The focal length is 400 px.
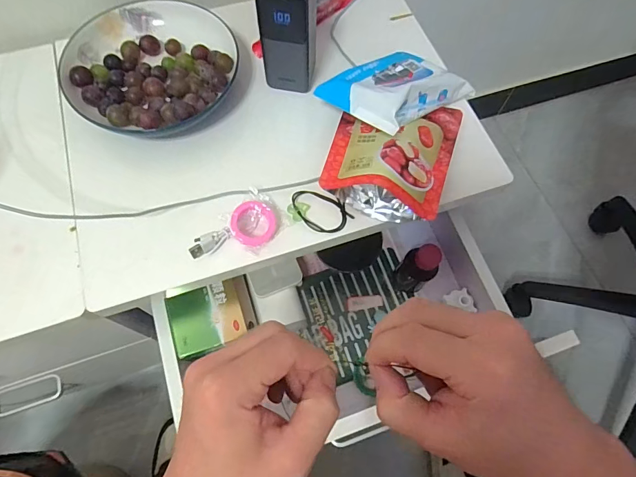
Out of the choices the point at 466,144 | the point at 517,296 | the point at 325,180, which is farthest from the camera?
the point at 517,296

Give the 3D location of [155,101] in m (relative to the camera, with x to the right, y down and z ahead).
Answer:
(-0.183, -0.154, 0.448)

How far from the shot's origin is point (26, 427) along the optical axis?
73.8 centimetres

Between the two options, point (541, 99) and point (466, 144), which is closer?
point (466, 144)

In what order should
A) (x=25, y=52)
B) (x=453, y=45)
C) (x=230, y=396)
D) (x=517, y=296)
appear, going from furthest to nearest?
(x=453, y=45) > (x=517, y=296) > (x=25, y=52) > (x=230, y=396)

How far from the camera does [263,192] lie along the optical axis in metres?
0.43

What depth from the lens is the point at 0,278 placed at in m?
0.40

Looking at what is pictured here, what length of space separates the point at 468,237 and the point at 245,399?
0.39m

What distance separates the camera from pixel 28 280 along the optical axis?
395 mm

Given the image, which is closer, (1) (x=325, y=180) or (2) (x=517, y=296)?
(1) (x=325, y=180)

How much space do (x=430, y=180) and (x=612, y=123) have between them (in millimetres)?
945

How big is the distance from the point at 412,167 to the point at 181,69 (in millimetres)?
295

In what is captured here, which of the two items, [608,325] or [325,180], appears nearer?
[325,180]

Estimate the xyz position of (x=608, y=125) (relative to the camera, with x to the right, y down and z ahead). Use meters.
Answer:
(0.767, -0.298, 1.052)

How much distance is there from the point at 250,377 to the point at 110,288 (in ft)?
0.85

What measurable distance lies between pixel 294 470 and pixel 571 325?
0.86 meters

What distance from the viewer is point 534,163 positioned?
1.03 m

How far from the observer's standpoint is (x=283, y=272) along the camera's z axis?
0.51m

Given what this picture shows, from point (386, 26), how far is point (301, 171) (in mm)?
229

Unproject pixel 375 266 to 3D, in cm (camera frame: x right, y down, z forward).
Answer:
(8.0, 3.9, 55.6)

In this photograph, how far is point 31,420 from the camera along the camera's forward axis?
74.0cm

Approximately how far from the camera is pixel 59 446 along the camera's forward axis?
0.76 meters

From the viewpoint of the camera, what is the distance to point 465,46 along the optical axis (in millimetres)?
939
